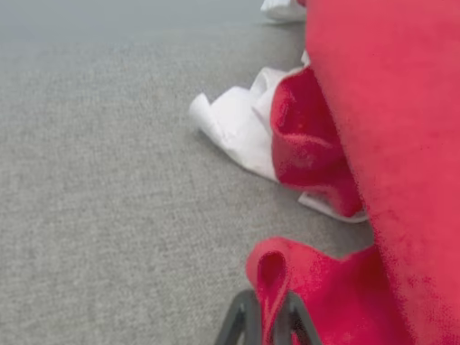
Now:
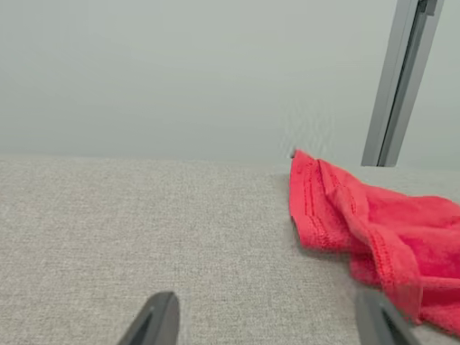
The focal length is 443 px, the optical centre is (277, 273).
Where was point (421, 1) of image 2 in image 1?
out of view
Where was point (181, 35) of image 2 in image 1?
out of view
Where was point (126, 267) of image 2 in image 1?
out of view
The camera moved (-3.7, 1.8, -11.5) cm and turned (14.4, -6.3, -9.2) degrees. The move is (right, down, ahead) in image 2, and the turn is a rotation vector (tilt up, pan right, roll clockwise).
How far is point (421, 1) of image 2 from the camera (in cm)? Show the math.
Match in image 1: out of view, so can't triangulate
Estimated depth ≈ 60.6 cm
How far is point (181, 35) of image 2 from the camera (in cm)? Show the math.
Match in image 1: out of view, so can't triangulate
Estimated depth ≈ 58.0 cm
